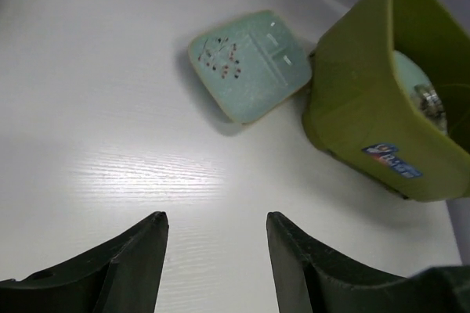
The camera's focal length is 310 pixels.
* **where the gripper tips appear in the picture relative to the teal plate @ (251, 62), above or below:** below
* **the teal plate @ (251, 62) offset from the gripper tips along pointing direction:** 33.8 centimeters
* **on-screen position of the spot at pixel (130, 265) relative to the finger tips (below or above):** below
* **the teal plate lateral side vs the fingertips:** right
